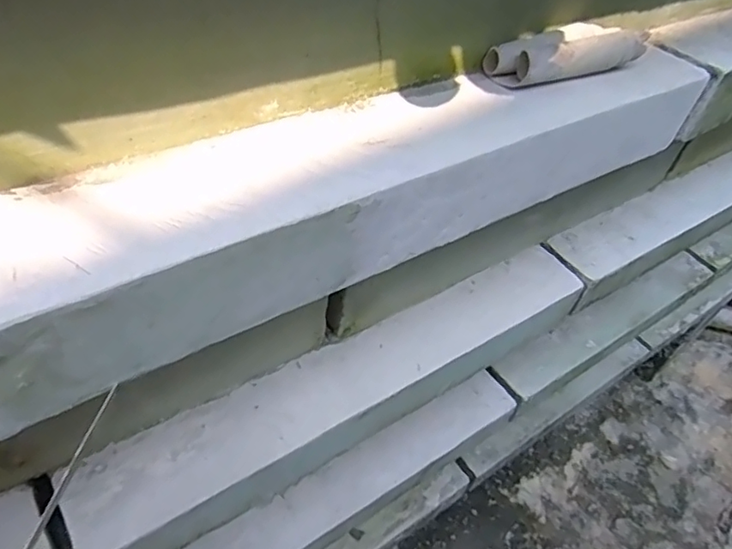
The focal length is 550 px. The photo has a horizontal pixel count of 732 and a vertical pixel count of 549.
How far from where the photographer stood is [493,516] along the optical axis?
156.9 centimetres

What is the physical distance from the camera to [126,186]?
0.295 meters

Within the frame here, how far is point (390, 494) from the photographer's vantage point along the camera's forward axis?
78.4 centimetres

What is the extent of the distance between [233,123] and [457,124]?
0.492 ft

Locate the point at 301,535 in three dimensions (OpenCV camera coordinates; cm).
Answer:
(-8.4, 34.0, 71.6)

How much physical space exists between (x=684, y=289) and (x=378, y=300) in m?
0.836

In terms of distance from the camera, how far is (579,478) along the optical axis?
1684mm

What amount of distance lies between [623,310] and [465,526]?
84.2 centimetres

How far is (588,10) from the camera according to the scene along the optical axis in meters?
0.464

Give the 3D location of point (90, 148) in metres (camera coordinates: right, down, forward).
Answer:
(-0.146, -0.067, 0.293)

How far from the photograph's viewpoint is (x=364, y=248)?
1.133ft

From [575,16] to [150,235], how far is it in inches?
15.19

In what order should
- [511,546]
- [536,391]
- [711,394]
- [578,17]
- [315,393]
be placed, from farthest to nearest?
[711,394] → [511,546] → [536,391] → [315,393] → [578,17]

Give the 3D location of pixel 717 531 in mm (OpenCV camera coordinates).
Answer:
(1033, 755, 1614)

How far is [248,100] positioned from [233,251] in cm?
10.5

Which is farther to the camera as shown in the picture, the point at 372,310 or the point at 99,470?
the point at 372,310

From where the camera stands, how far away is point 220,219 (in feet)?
0.936

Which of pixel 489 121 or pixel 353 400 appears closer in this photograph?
pixel 489 121

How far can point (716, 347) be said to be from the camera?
6.731ft

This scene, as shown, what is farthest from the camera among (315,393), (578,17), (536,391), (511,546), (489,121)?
(511,546)

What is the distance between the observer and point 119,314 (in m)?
0.259

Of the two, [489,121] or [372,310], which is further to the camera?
[372,310]

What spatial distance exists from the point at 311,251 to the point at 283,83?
0.107 m
